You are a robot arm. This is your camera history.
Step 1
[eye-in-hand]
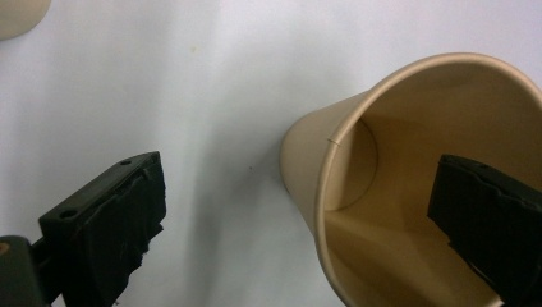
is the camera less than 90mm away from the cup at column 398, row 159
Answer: no
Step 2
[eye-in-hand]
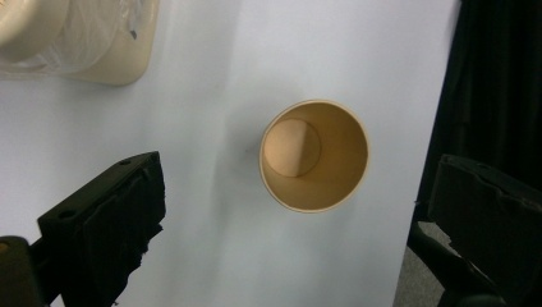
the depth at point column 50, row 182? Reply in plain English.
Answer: The depth is 236mm.
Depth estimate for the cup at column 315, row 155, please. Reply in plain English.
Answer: The depth is 257mm.
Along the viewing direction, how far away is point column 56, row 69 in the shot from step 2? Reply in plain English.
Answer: 135mm from the camera.
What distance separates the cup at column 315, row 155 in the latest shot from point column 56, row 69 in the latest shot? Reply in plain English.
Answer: About 195mm, straight-line.
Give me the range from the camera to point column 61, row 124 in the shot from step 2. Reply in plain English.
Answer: Its depth is about 232mm.
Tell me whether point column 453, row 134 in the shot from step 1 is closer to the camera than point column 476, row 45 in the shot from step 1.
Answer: yes
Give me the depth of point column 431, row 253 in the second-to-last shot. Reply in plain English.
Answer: About 94mm from the camera.
